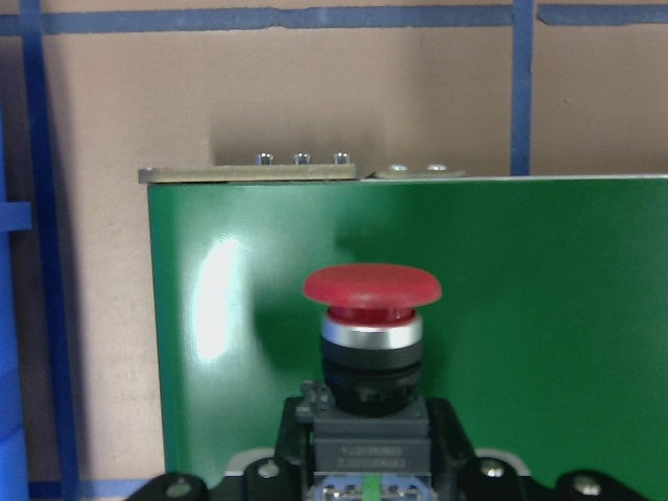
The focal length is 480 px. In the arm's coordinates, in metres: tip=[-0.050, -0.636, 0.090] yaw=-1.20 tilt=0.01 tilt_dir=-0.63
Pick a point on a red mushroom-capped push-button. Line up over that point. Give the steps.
Red mushroom-capped push-button: at (362, 292)
Where the gripper would land: (374, 425)
Error right in the image ≈ -0.005 m
Error up in the image ≈ 0.048 m
Image right, in the arm's axes = (cos(yaw), sin(yaw)) = (cos(-1.20), sin(-1.20)) = (0.362, -0.932)
Image up, in the arm's axes = (-sin(yaw), cos(yaw)) = (0.932, 0.362)
Move = error right × image right + error up × image up = -0.005 × (0.362, -0.932) + 0.048 × (0.932, 0.362) = (0.043, 0.022) m
Target = tip + move = (-0.050, -0.636) + (0.043, 0.022) = (-0.007, -0.614) m
Distance to move = √(0.043² + 0.022²) = 0.048 m
Lined up before the move (within 0.02 m)? 0.048 ≥ 0.02, so no
